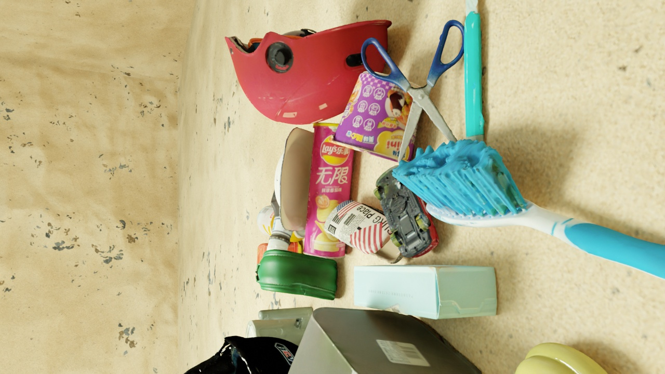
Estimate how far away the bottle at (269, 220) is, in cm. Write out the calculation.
Edges: (262, 208), (300, 241)
True size ≈ 10.1 cm
Size in the image = √((300 − 262)² + (241 − 208)²) = 50 px
Focal length ≈ 480 px
Distance from the camera = focal length × true size ÷ size in the image = 480 × 10.1 ÷ 50 = 97.0 cm
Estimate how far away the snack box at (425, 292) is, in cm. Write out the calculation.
Edges: (354, 292), (496, 292)
True size ≈ 16.0 cm
Size in the image = 496 − 354 = 142 px
Distance from the camera = focal length × true size ÷ size in the image = 480 × 16.0 ÷ 142 = 54.1 cm
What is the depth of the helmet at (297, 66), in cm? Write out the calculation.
Edges: (225, 41), (391, 22)
True size ≈ 24.7 cm
Size in the image = √((391 − 225)² + (41 − 22)²) = 167 px
Distance from the camera = focal length × true size ÷ size in the image = 480 × 24.7 ÷ 167 = 71.0 cm
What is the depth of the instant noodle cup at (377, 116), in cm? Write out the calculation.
Edges: (384, 80), (363, 151)
True size ≈ 9.4 cm
Size in the image = √((384 − 363)² + (151 − 80)²) = 74 px
Distance from the camera = focal length × true size ÷ size in the image = 480 × 9.4 ÷ 74 = 61.0 cm
